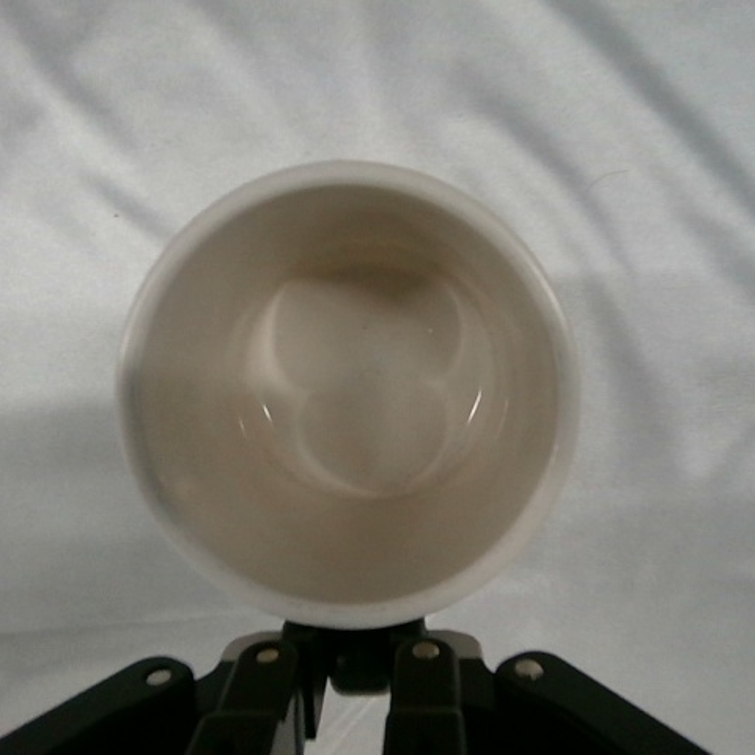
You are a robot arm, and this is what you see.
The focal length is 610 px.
Which side of the image centre has room free of the cloth located at <692, 156>, right or left?
a. right
b. left
b. left
Which border of the frame, right or left, lies nearest the cloth located at <692, 156>?
a. right
b. left
a. right
